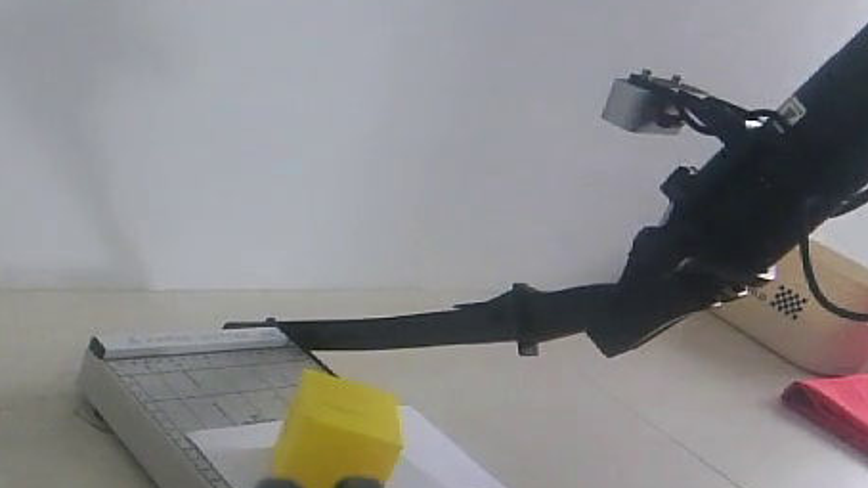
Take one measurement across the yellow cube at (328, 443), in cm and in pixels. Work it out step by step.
Physical size ~ 6.6 cm
Edges: (284, 428), (392, 467)
Size in the image = sqrt((392 - 284)**2 + (467 - 428)**2) = 115 px
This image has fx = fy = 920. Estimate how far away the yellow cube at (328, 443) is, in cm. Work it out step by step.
Depth = focal length * physical size / size in the image = 920 * 6.6 / 115 = 52.8 cm
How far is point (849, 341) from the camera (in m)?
1.300
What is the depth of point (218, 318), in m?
0.811
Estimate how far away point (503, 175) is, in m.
1.025
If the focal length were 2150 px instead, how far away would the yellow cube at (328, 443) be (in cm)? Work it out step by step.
Depth = focal length * physical size / size in the image = 2150 * 6.6 / 115 = 123.4 cm
